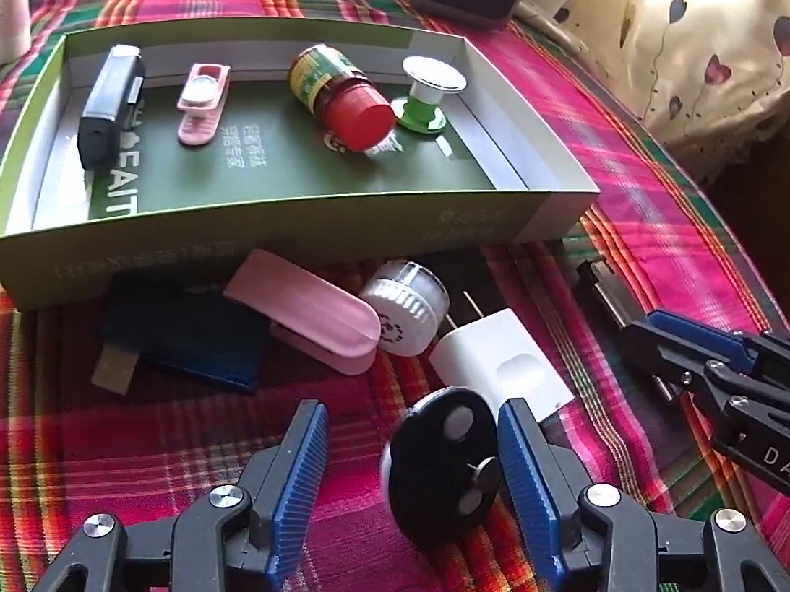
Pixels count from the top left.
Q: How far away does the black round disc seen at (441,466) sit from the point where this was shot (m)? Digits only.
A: 0.108
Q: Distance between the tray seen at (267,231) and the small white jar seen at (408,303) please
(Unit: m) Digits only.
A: 0.048
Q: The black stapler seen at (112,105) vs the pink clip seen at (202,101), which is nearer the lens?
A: black stapler
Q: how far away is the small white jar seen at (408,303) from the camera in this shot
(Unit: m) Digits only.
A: 0.129
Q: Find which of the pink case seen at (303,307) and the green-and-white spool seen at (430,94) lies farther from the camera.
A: green-and-white spool
